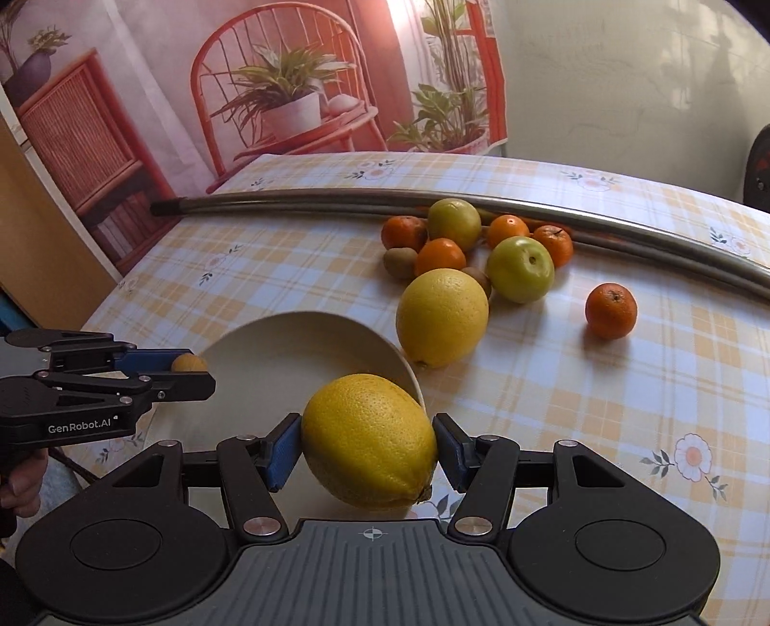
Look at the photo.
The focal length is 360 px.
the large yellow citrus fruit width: 1.8 inches.
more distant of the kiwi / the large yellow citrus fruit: The kiwi.
